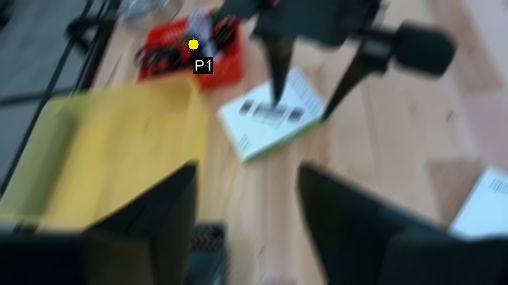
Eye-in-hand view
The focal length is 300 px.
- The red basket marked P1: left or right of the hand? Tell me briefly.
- Going by the photo, left.
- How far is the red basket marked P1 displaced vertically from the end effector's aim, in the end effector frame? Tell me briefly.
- Looks like 0.7in up.
